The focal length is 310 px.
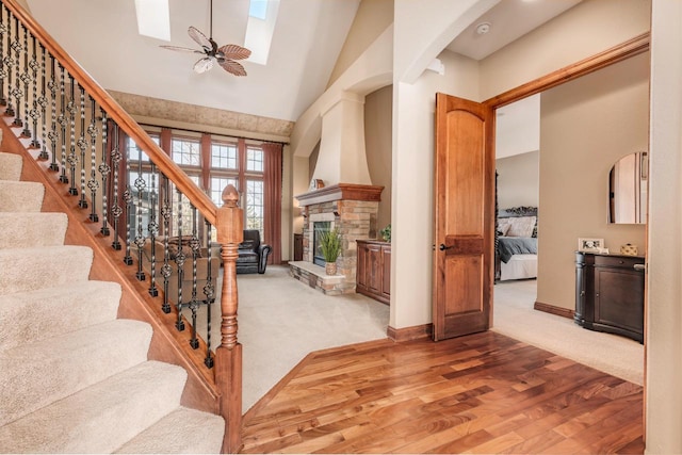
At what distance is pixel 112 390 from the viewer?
1.29m

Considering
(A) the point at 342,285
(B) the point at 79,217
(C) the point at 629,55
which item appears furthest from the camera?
(A) the point at 342,285

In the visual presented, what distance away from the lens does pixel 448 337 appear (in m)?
2.96

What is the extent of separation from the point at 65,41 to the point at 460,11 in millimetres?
6498

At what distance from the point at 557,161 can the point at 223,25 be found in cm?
578

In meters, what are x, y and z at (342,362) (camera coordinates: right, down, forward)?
(0.01, 1.08, 2.44)

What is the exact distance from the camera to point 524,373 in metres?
2.28

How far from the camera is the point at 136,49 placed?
18.1 feet

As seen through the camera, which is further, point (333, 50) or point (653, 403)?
point (333, 50)

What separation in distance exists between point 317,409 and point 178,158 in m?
7.19

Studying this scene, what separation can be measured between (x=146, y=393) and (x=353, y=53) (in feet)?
18.7

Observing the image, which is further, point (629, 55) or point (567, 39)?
point (567, 39)

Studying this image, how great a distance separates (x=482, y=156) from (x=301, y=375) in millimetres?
2649

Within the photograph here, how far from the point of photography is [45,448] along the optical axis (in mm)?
991

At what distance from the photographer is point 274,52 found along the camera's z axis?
5961 millimetres

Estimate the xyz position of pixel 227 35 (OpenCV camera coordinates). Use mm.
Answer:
(-2078, -3512, 5586)

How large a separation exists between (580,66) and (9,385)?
3.98 metres

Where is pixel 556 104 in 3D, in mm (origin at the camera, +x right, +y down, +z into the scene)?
(2681, -1523, 3791)

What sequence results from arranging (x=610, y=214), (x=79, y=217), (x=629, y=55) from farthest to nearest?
(x=610, y=214) > (x=629, y=55) > (x=79, y=217)

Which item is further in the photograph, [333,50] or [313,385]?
[333,50]

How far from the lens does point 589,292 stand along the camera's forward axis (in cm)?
321

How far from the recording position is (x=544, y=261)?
3873 millimetres

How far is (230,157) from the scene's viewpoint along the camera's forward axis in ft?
25.6
